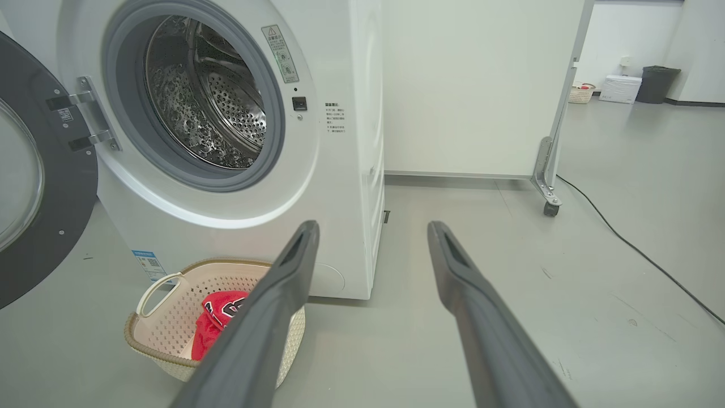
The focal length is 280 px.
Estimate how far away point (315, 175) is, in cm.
46.5
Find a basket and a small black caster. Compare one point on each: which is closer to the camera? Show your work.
Basket: at (160, 330), depth ≈ 50.9 cm
Small black caster: at (550, 208), depth ≈ 91.4 cm
Compare the depths: 50.9 < 91.4
Closer to the camera: basket
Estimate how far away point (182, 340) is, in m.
0.56
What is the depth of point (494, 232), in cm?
87.2
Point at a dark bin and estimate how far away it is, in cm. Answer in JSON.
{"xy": [658, 75], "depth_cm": 232.5}
